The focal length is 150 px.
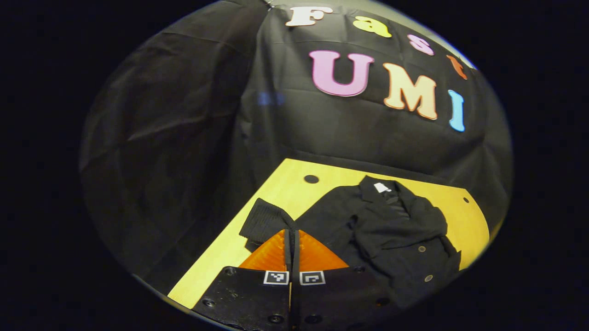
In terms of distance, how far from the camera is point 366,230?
24.7 centimetres

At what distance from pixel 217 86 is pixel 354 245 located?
69.1cm

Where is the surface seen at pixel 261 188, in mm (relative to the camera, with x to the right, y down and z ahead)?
(-90, 68, 392)

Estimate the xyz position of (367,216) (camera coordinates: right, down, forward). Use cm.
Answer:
(16.9, 12.9, 28.7)

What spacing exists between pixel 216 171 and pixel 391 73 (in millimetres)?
966

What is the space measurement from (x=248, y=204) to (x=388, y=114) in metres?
0.718

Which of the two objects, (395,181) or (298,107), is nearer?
(395,181)

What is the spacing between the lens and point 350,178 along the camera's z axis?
490 mm

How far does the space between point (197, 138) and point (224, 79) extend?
30.5 cm

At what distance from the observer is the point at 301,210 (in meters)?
0.325

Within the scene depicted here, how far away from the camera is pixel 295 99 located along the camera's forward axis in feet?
2.172

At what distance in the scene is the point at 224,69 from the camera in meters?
0.415

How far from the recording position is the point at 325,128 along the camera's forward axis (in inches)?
26.61

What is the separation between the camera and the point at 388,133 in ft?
1.936

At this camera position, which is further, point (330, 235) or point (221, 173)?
point (221, 173)

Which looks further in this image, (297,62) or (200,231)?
(297,62)

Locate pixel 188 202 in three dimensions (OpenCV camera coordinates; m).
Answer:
(-0.336, 0.129, 0.365)

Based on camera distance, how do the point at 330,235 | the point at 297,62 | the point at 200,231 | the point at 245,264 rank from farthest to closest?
1. the point at 297,62
2. the point at 200,231
3. the point at 330,235
4. the point at 245,264

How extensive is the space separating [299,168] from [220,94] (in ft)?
1.512

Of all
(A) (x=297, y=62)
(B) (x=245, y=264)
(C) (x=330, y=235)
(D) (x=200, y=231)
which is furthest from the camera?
(A) (x=297, y=62)

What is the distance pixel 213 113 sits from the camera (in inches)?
17.69

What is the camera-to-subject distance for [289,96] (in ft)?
2.175

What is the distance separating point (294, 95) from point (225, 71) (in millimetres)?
367
